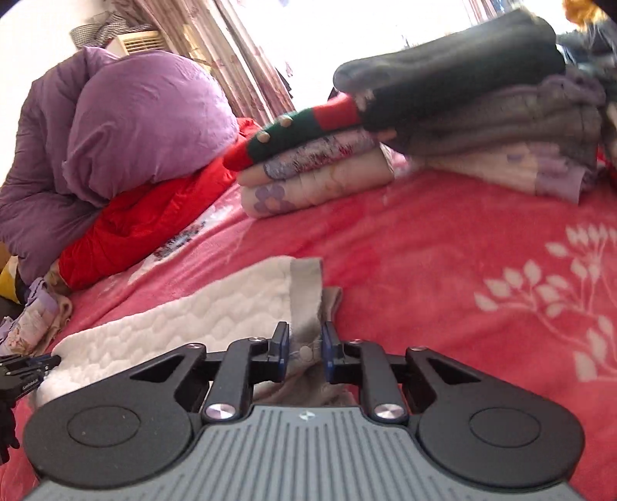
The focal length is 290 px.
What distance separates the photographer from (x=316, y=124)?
0.302 metres

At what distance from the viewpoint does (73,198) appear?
0.646 meters

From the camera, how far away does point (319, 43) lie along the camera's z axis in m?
2.457

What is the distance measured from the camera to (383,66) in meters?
0.228

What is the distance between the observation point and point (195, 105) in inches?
22.58

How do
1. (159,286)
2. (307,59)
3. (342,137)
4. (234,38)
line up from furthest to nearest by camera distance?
(307,59) > (234,38) > (159,286) > (342,137)

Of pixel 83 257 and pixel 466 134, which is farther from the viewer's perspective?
pixel 83 257

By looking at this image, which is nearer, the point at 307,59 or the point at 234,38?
the point at 234,38

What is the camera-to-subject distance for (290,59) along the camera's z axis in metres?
2.579

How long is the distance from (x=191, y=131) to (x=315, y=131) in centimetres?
40.0

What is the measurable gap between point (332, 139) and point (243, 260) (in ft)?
0.567

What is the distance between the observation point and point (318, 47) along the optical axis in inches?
98.05

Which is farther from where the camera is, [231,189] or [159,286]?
[231,189]

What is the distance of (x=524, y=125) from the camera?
0.176 metres

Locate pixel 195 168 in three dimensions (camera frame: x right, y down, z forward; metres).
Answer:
(-0.253, -0.212, 0.607)

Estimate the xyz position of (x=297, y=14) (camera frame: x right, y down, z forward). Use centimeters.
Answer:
(-7.2, -252.5, 214.2)

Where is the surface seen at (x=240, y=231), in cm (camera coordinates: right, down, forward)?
(-9.2, -4.1, 39.9)

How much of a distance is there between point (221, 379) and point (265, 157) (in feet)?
1.050

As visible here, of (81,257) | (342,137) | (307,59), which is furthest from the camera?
(307,59)

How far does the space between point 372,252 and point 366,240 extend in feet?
0.063

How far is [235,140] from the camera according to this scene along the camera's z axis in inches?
30.40

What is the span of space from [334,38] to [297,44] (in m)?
0.404

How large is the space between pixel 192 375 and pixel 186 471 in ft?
0.127
